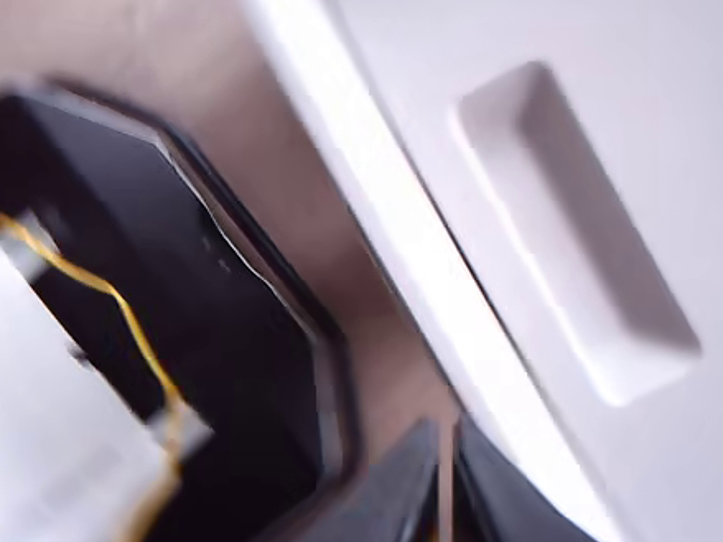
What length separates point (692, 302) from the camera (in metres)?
0.21

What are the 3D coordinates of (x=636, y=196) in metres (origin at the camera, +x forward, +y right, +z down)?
(0.209, 0.079, -0.021)

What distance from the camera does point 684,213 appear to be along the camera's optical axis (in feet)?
0.68

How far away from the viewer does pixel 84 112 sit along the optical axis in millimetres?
244

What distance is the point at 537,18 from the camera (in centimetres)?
21.0

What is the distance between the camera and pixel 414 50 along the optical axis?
0.697ft

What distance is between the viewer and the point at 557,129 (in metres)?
0.21

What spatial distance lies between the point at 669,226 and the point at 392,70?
91mm

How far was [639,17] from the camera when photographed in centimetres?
20.7

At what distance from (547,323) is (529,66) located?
0.07 m

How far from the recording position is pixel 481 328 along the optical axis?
8.25 inches

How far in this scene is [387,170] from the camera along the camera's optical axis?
0.21 metres

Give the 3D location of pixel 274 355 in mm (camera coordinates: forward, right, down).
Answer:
(241, -27, 27)

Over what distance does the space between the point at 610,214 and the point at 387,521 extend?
0.15 metres

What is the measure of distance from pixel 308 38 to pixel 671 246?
0.384 feet

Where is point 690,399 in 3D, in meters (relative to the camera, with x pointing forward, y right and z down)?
(0.210, 0.096, 0.037)

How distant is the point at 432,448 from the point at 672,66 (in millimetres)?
147

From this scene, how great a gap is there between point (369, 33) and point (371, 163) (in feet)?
0.13
